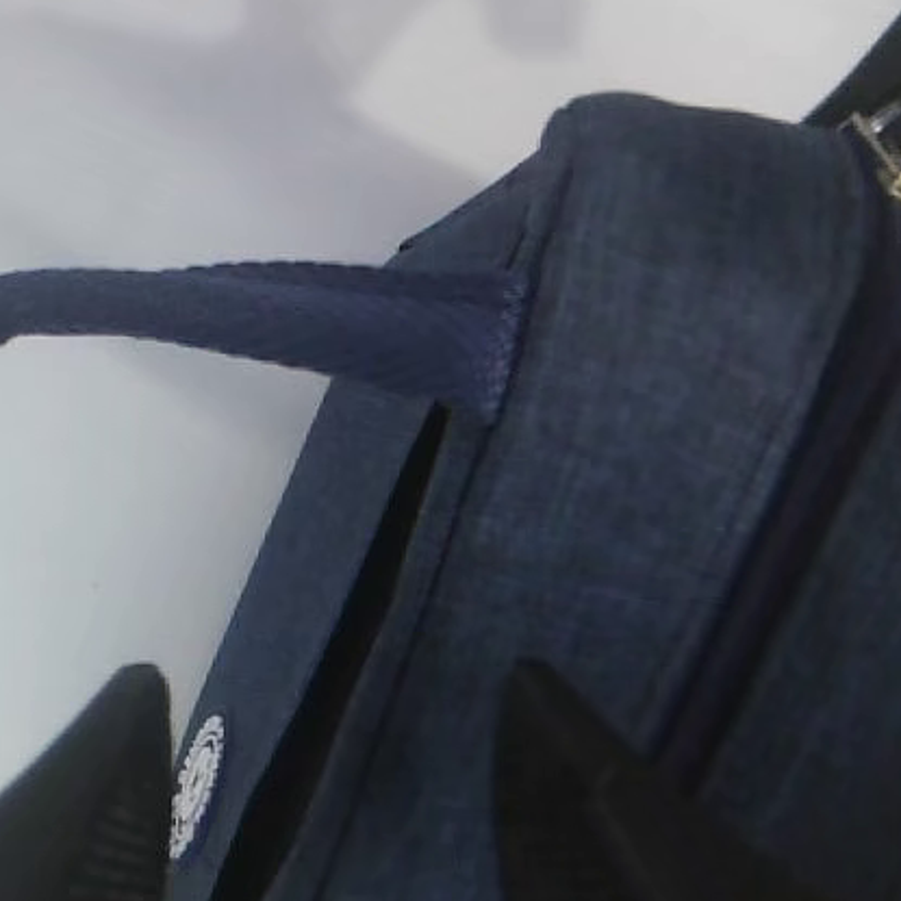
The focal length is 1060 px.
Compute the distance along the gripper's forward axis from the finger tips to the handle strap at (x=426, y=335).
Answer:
2.7 centimetres.
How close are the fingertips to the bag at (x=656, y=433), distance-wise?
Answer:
5.5 centimetres.
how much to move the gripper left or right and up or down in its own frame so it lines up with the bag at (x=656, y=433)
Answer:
3.9 centimetres to the right, 3.2 centimetres up.
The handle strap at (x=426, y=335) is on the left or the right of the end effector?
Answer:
Right.
